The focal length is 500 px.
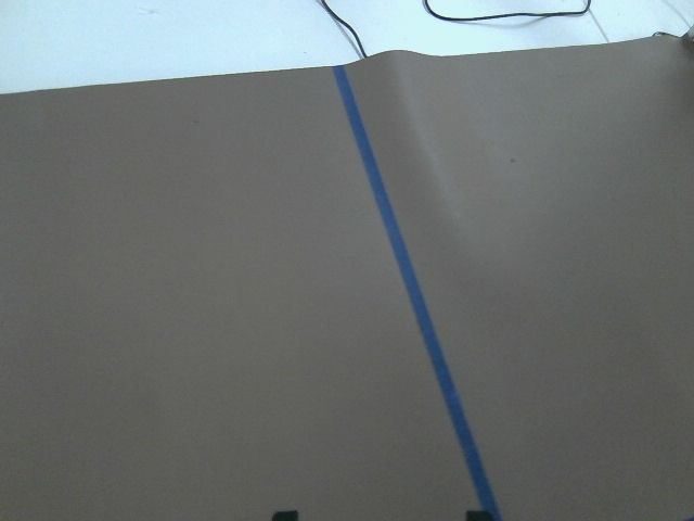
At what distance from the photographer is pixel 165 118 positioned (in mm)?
383

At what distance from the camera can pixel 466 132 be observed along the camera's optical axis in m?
0.422

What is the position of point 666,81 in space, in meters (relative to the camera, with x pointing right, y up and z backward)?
(0.307, 0.175, -0.484)

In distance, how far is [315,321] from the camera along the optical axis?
13.28 inches

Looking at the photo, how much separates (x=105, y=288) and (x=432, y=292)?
219 millimetres

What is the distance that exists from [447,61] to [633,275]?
23.9 centimetres

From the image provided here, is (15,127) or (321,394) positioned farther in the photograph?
(15,127)

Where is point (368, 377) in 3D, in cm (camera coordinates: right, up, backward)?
(1.3, -7.4, -32.8)

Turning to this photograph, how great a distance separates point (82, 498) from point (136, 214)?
7.04 inches

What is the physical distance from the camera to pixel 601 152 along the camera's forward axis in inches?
17.13

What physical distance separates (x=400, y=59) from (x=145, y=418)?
1.147ft

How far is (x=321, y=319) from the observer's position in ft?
1.110

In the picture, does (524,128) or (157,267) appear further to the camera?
(524,128)

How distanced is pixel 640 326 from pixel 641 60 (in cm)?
28.2

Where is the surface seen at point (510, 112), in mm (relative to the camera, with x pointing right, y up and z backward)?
(141, 131, -438)

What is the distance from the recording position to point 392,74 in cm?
43.5

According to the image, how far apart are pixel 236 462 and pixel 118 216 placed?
0.598 ft

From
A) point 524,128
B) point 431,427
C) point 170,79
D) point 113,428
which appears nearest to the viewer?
point 113,428

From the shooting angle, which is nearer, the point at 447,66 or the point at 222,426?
the point at 222,426

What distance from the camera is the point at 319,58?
0.556 metres

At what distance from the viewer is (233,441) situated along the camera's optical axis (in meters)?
0.301

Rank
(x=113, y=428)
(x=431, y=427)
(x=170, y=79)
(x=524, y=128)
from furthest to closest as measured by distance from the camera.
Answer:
(x=524, y=128)
(x=170, y=79)
(x=431, y=427)
(x=113, y=428)

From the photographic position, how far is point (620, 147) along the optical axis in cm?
44.1
